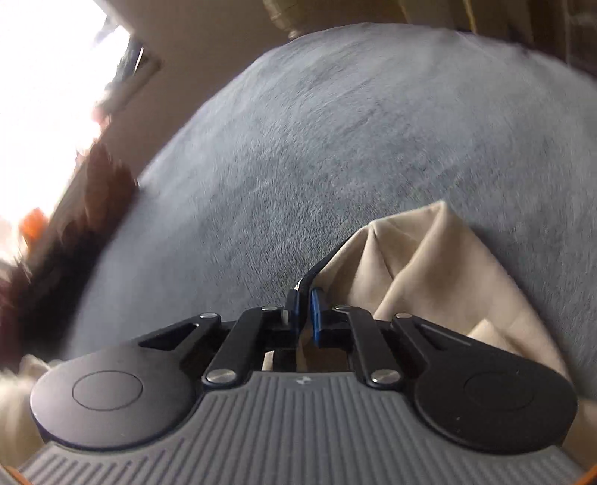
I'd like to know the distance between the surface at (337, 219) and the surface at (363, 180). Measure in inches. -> The distance is about 1.5 in.
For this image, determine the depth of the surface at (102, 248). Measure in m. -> The camera is 0.539 m from the surface at (102, 248).
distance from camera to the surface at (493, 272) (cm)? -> Roughly 11.6 cm.
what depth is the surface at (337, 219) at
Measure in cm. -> Close to 21.0 cm.
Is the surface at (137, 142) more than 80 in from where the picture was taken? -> No.
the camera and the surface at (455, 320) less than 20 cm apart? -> Yes.
